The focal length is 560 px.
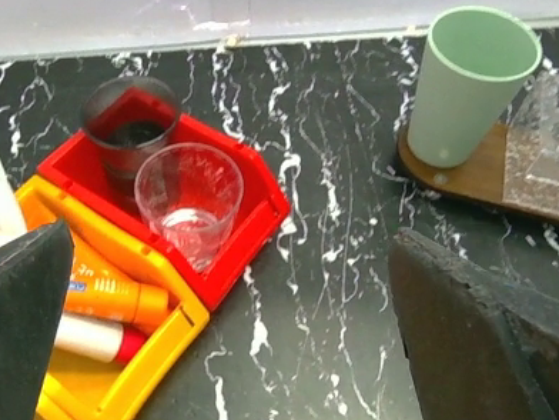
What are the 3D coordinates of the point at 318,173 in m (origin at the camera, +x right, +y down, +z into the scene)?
(0.038, -0.037, 0.560)

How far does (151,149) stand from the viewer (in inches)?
16.99

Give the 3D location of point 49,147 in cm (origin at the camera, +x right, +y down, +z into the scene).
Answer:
(-23.8, -6.4, 55.8)

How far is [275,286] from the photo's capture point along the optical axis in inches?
19.33

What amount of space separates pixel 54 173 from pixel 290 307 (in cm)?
22.5

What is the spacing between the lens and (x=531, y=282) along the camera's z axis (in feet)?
1.667

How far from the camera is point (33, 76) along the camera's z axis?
0.613 metres

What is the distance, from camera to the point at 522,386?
8.5 cm

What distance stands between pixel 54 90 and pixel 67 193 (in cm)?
22.0

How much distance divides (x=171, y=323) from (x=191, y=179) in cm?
12.7

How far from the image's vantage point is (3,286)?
10.6 centimetres

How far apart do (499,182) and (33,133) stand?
1.532 ft

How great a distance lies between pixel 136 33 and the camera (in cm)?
64.9

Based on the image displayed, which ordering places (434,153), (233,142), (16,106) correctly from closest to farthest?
(233,142) < (434,153) < (16,106)

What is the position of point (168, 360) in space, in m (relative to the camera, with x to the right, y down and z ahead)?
(-0.082, 0.111, 0.417)

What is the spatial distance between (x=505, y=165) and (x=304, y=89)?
0.726 ft

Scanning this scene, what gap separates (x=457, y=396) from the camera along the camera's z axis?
10.9 centimetres

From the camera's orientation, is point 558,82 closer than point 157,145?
No

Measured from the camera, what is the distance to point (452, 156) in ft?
1.706

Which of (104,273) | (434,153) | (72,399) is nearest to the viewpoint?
(72,399)

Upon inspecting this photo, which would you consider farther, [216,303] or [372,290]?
[372,290]

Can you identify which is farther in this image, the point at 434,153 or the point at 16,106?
the point at 16,106

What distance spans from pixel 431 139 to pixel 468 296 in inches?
16.76
